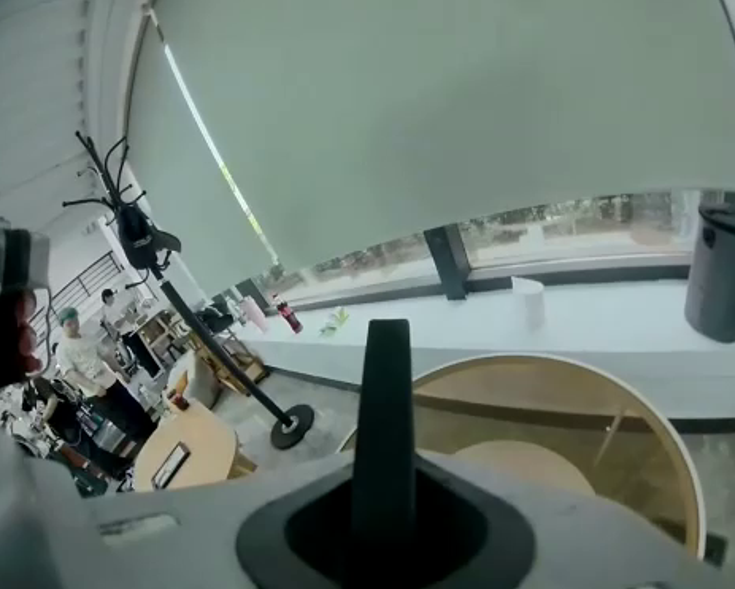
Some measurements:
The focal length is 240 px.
Q: Checking: how far is the spot at pixel <396, 310> from my camera right now? Report lengths in inches. A rough figure will do. Digits only.
A: 40
Q: Along the viewing direction, how far away is the spot at pixel <413, 184>? Report lengths in inches. A rough figure will do. Digits only.
A: 26
Q: please estimate depth for the spot at pixel <388, 262>
Report lengths in inches. A rough figure will do. Digits only.
A: 45
Q: Of the spot at pixel <561, 227> and the spot at pixel <281, 454>, which one is farther from the camera?
A: spot at pixel <281, 454>
Q: How far does the camera sit from the spot at pixel <494, 245>? Report lengths in inches. A rough figure will do. Digits only.
A: 35
Q: Now find how far the spot at pixel <396, 310> is from the spot at pixel <494, 245>. Report lengths in inches. A rough figure will do. Digits only.
A: 19
Q: What's the camera's distance to the spot at pixel <178, 324>? Report lengths in inches. A rough figure will do. Digits only.
A: 65
